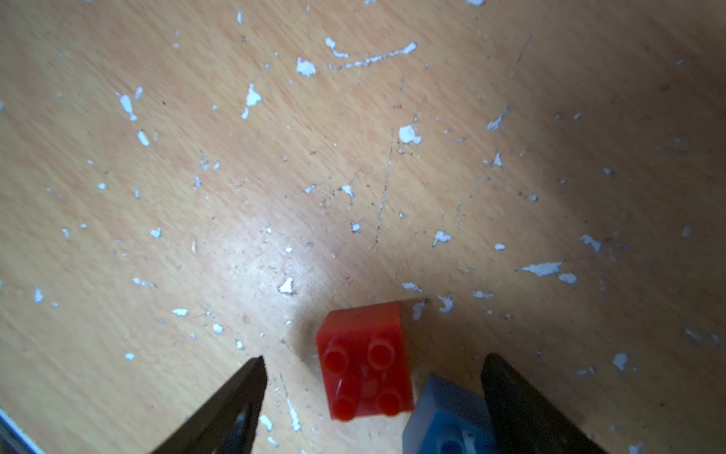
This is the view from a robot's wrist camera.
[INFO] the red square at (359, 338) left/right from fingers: Left by 3 millimetres.
